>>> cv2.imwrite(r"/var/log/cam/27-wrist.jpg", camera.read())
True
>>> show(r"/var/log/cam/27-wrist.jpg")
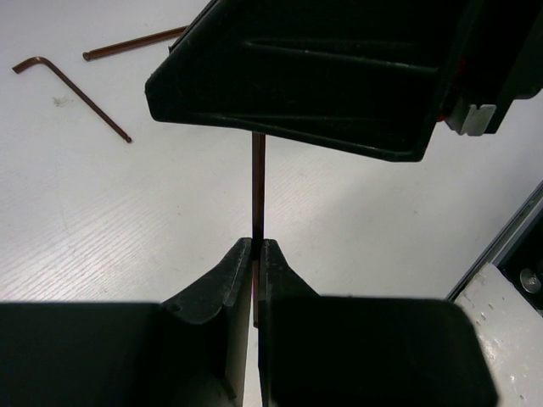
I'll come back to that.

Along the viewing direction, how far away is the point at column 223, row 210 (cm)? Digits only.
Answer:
35.4
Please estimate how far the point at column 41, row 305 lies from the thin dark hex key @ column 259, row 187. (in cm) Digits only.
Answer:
9.9
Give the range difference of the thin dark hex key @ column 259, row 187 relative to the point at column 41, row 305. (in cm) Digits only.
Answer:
9.6
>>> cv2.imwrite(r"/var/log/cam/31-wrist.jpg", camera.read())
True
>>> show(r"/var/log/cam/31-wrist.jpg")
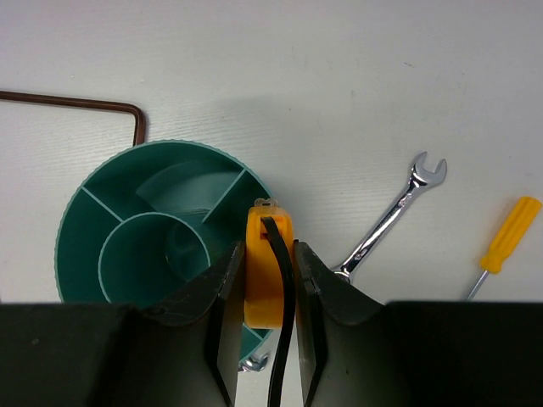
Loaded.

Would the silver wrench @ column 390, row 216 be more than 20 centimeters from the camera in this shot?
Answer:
Yes.
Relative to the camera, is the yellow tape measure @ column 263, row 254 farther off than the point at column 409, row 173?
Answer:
No.
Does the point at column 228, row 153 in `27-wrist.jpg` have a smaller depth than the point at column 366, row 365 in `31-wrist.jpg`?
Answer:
No.
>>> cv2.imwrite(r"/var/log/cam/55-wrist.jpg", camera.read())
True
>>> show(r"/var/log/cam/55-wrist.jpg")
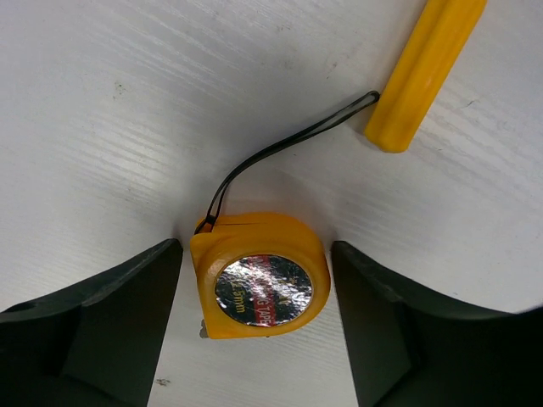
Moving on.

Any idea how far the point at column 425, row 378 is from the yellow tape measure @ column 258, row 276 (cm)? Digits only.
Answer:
7.4
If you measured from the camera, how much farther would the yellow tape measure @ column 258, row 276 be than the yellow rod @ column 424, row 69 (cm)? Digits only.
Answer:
2.8
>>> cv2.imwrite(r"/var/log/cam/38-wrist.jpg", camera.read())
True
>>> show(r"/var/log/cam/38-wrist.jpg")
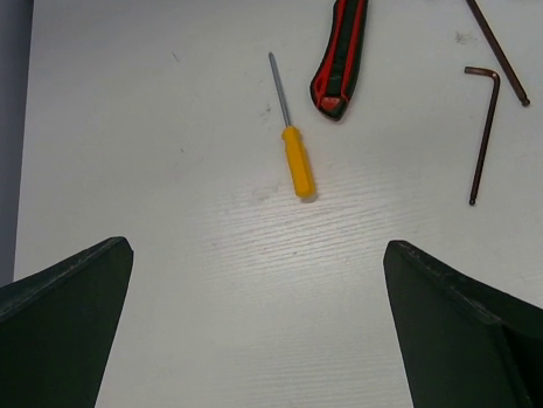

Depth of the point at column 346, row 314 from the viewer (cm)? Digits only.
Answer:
36.9
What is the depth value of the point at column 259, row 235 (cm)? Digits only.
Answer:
40.9
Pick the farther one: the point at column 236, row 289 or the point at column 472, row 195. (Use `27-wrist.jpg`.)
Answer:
point at column 472, row 195
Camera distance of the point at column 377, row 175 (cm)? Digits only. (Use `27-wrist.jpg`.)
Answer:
40.6
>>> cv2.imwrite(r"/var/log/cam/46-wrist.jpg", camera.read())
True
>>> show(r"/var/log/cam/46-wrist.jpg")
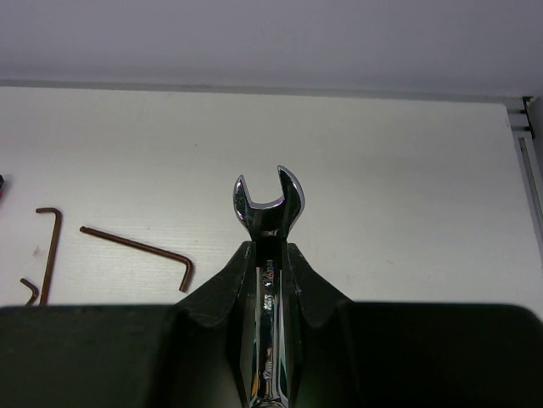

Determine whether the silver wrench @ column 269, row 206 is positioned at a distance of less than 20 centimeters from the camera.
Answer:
Yes.
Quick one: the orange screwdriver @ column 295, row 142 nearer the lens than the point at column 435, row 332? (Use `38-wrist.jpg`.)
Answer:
No.
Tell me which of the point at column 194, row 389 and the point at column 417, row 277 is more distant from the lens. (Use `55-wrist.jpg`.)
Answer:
point at column 194, row 389
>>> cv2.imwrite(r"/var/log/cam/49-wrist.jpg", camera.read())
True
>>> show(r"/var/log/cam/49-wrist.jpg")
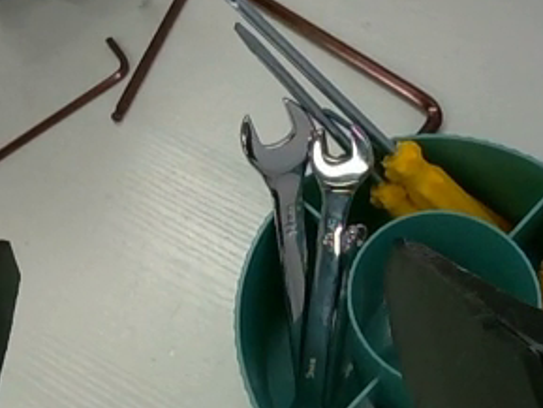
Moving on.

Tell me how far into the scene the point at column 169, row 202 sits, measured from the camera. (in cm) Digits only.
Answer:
41.1
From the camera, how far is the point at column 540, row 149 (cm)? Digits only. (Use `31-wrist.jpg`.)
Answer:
27.6
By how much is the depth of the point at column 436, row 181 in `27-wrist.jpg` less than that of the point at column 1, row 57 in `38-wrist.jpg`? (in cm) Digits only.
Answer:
13.4
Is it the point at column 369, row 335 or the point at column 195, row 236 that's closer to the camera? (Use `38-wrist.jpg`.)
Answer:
point at column 369, row 335
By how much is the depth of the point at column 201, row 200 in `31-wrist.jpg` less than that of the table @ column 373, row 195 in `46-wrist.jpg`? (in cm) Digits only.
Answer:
15.1
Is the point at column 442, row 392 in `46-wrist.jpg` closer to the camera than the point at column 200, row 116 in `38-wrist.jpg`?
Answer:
Yes.
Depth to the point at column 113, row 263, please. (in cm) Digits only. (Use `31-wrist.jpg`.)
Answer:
18.9
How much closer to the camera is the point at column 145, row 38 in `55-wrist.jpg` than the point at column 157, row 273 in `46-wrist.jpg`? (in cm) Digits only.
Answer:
29.0
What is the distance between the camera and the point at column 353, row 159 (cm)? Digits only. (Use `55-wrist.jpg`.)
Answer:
13.1
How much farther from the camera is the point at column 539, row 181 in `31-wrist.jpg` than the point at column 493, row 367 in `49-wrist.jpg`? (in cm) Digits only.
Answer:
17.8
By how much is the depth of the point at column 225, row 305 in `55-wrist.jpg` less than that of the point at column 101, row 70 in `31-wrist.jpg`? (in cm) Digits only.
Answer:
16.5
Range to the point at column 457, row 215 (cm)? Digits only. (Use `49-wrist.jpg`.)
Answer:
26.5
